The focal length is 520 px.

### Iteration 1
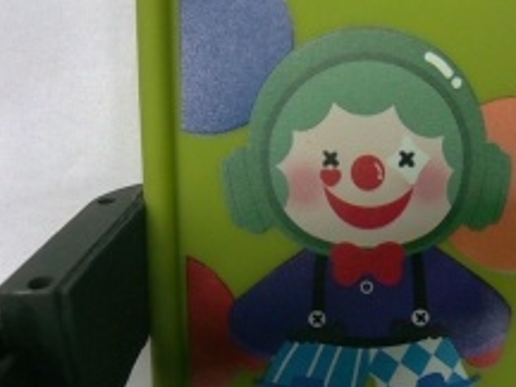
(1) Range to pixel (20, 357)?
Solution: approximately 6.4 cm
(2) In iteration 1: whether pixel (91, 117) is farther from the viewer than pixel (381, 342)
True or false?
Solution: true

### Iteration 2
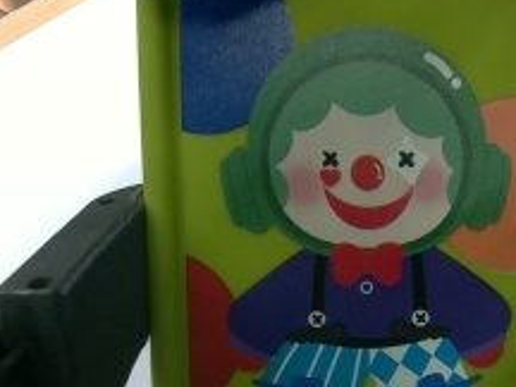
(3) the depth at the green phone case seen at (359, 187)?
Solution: approximately 7.9 cm
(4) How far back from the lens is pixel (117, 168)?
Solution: approximately 27.6 cm
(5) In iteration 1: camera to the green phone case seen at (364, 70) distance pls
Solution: approximately 7.6 cm
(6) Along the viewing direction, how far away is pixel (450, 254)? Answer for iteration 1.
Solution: approximately 7.8 cm
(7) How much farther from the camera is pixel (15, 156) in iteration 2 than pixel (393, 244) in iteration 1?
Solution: 22.2 cm
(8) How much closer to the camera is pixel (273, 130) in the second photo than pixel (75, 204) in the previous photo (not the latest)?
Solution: 2.7 cm
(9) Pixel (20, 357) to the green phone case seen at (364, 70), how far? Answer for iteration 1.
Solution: approximately 5.8 cm
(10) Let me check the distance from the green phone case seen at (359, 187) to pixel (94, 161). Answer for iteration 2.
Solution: approximately 22.9 cm
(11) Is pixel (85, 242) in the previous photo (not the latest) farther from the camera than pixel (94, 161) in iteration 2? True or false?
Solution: false
